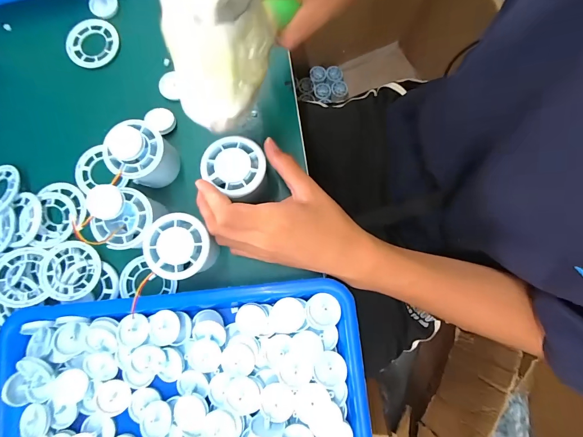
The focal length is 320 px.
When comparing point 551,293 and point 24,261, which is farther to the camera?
point 24,261

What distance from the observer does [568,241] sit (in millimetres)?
262

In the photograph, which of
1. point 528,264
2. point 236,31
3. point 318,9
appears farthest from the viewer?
point 528,264

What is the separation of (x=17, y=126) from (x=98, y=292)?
0.678 feet

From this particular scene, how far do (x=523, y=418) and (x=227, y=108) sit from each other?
3.467ft

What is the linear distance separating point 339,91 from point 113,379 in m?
1.005

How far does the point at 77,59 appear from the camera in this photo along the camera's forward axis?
35.7 cm

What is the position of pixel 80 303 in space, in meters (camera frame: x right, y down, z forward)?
(-0.200, 0.080, 0.302)

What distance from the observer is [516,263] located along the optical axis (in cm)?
30.9

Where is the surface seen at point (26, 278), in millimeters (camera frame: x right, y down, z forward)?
(-264, 59, 318)

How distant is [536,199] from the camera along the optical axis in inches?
10.94

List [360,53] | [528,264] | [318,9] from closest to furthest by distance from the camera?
1. [318,9]
2. [528,264]
3. [360,53]

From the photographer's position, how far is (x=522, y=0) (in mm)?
244

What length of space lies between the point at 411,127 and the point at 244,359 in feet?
1.244

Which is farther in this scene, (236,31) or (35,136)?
(35,136)

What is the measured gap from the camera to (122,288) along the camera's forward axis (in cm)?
32.4

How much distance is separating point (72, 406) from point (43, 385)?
1.41 inches

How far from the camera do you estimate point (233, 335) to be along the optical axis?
1.005 feet

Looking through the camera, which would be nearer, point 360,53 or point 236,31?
point 236,31

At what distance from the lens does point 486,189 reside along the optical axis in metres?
0.325

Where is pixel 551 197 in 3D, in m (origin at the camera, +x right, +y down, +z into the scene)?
(0.216, -0.017, 0.266)

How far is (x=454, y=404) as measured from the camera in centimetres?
68.9

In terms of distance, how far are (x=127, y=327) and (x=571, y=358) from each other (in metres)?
0.400
